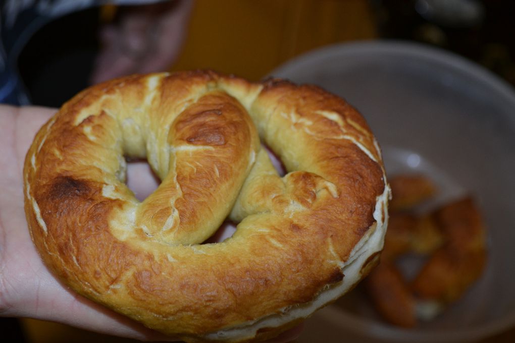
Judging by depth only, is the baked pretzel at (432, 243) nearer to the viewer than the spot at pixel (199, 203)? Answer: no
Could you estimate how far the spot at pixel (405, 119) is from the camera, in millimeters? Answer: ~700 mm
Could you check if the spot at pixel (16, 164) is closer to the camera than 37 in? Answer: yes
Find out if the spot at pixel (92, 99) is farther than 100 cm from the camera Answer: no
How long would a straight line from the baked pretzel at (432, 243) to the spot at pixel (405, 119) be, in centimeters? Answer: ~12.5 cm
